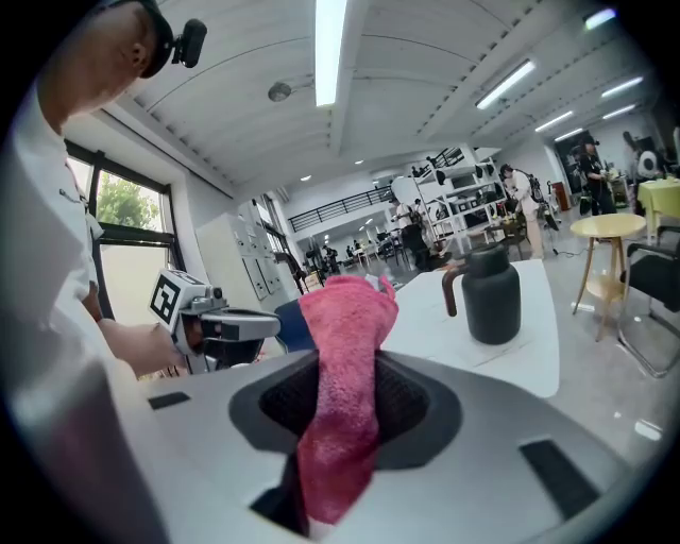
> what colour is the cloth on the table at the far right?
yellow-green
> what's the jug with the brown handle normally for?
holding and pouring drinks
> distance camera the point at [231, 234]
Relative to the camera, the point at [231, 234] sits at a depth of 1.31 meters.
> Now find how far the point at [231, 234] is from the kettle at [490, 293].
Straight-line distance, the kettle at [490, 293] to the point at [231, 234]: 1.78 meters.
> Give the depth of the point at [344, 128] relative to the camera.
The point at [344, 128] has a depth from the camera of 2.05 meters.
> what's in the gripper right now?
a pinkish-red cloth
